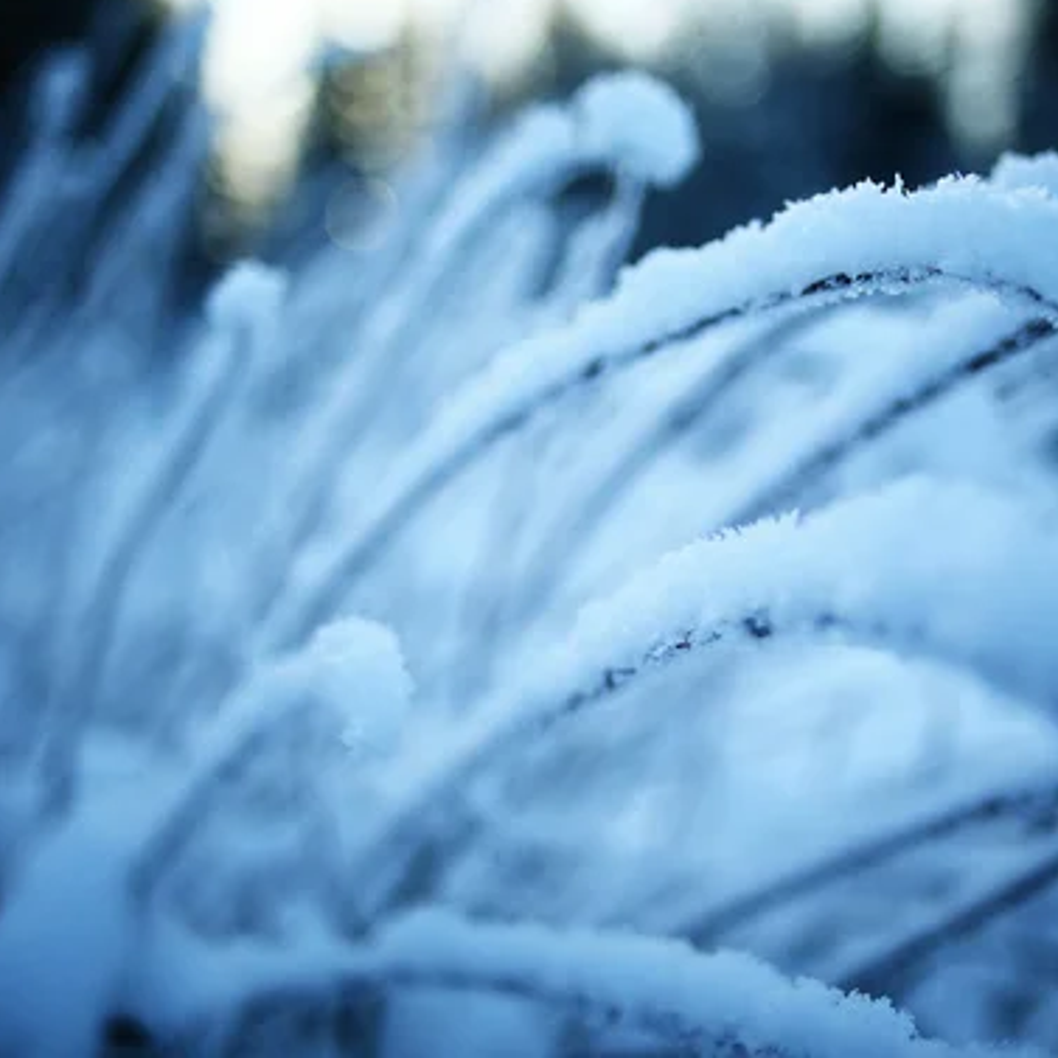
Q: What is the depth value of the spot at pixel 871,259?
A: roughly 14.8 centimeters
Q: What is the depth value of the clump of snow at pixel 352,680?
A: roughly 17.2 centimeters
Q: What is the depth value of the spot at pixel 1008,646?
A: roughly 12.4 centimeters
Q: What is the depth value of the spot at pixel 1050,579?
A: roughly 12.6 centimeters
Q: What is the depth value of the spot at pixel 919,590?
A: roughly 13.2 centimeters
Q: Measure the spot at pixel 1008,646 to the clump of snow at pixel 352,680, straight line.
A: roughly 9.7 centimeters
